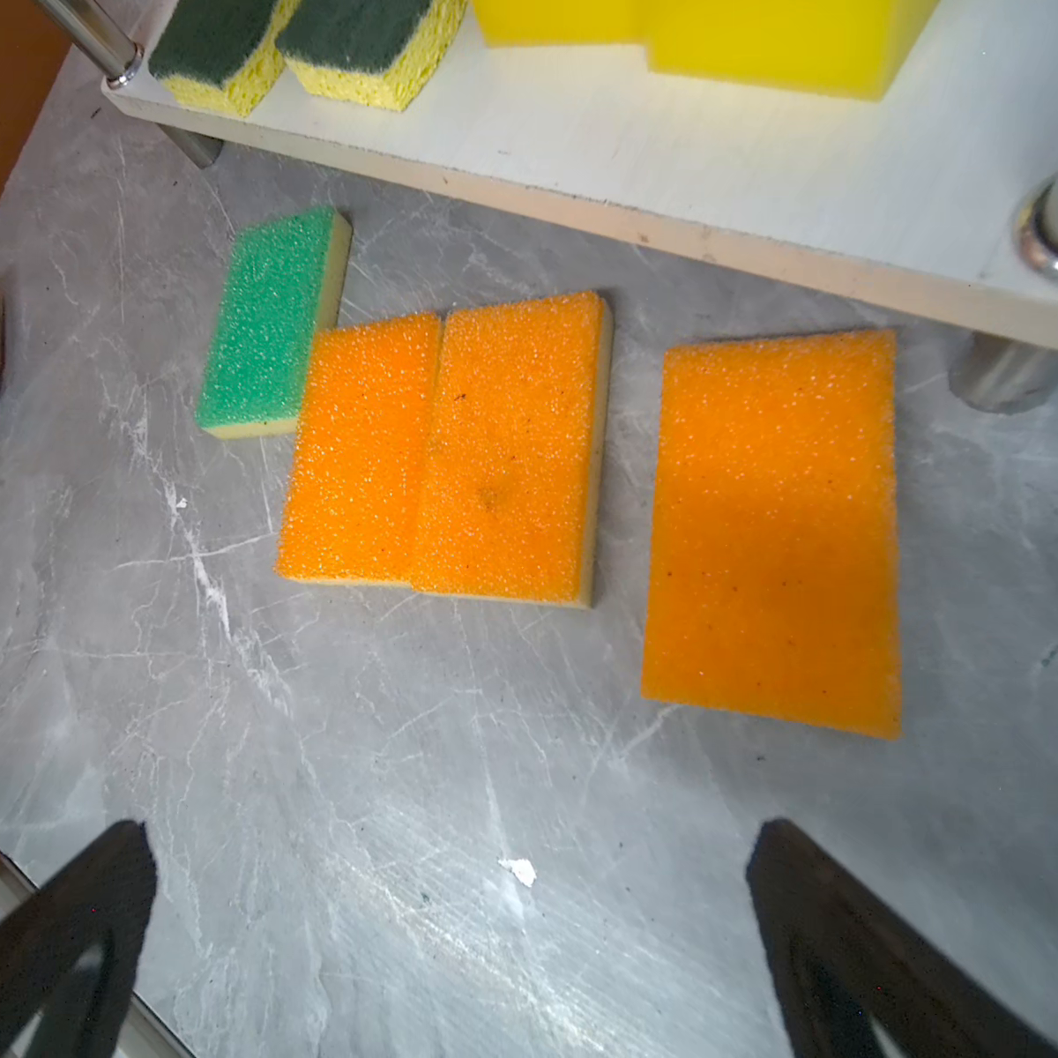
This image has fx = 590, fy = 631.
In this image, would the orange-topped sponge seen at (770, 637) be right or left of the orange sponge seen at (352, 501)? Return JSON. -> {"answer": "right"}
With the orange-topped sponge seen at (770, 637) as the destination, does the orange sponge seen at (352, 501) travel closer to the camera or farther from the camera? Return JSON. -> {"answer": "closer"}
